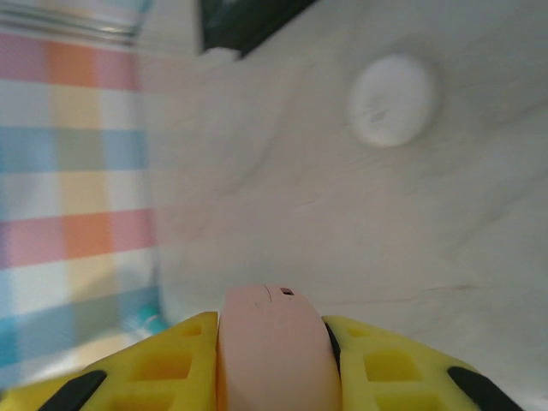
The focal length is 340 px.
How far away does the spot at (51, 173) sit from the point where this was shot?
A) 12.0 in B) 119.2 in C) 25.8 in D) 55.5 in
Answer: C)
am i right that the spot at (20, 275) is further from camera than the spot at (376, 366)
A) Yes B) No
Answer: A)
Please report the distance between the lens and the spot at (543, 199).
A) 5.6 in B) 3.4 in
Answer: A)
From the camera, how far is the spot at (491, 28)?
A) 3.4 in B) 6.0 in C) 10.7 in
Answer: B)
